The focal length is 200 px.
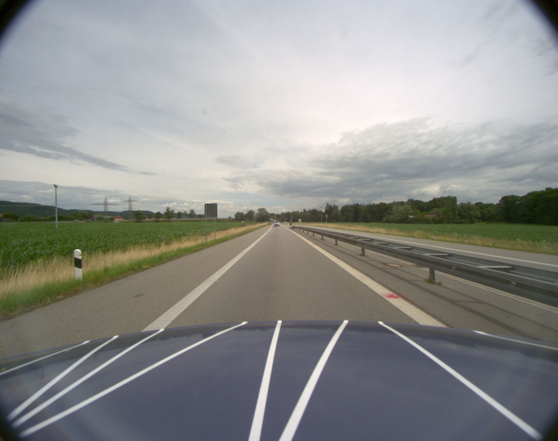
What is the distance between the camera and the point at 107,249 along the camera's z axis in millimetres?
16195

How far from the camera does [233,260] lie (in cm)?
867

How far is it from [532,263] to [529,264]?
0.28 metres

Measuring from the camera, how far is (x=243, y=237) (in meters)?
21.9

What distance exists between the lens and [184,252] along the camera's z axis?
34.3 feet

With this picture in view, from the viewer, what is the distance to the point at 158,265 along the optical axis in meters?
7.68

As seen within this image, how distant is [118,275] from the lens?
611 cm

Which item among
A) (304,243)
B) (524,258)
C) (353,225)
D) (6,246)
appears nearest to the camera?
(524,258)

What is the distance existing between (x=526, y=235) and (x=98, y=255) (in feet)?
222

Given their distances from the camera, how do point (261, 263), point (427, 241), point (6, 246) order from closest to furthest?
point (261, 263)
point (427, 241)
point (6, 246)

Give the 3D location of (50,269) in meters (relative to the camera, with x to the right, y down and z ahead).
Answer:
(-12.99, 2.62, 11.07)

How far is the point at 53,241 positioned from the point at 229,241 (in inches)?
837

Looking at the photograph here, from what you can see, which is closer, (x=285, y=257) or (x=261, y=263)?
(x=261, y=263)

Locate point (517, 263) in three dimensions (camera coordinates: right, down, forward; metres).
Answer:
(9.47, 1.64, 7.81)

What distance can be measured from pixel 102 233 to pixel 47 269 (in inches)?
940

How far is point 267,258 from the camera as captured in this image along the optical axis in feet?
30.0

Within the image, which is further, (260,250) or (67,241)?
(67,241)

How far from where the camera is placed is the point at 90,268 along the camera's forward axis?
448 inches

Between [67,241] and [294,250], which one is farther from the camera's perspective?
[67,241]

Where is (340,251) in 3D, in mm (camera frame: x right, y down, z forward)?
(3346, 1592, 10925)

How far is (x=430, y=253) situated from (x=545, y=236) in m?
50.9

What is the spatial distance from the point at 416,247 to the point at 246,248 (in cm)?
1111

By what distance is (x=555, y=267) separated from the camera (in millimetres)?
7138
